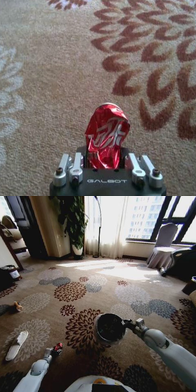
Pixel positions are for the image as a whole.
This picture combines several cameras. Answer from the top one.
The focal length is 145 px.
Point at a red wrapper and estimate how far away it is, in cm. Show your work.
Pixel: (106, 134)
Opposite edges: (86, 130), (122, 141)
Size in pixels = sqrt((122 - 86)**2 + (141 - 130)**2) = 38 px
Physical size ~ 4.6 cm
Distance from the camera = focal length * physical size / size in pixels = 145 * 4.6 / 38 = 17.6 cm
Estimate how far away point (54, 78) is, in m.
0.309
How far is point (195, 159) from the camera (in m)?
0.199
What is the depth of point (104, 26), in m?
0.382
